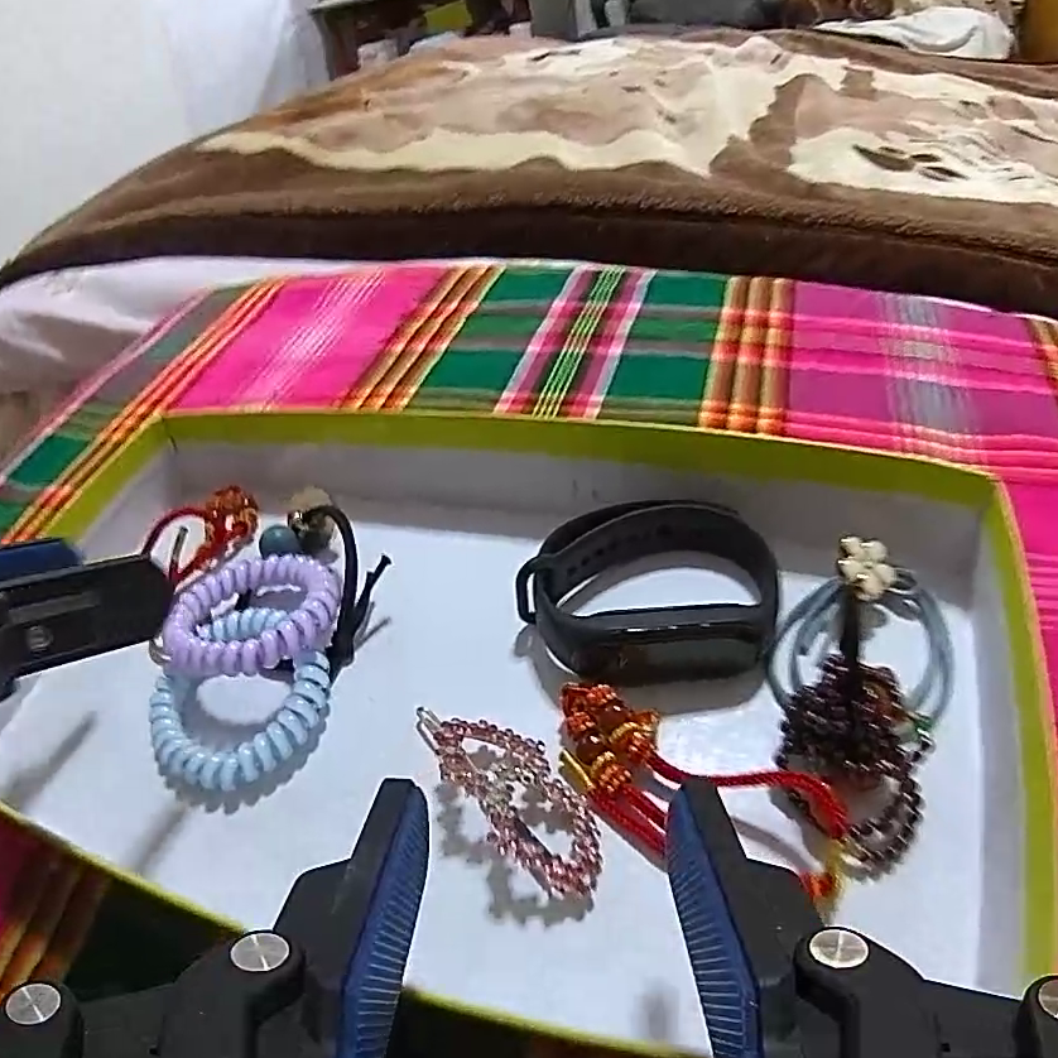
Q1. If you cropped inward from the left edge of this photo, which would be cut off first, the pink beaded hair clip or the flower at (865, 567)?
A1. The pink beaded hair clip

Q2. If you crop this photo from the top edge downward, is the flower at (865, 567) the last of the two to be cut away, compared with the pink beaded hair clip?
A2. No

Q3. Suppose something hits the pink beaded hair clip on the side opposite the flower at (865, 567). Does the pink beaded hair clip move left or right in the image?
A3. Right

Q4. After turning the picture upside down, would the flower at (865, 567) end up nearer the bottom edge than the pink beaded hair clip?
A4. Yes

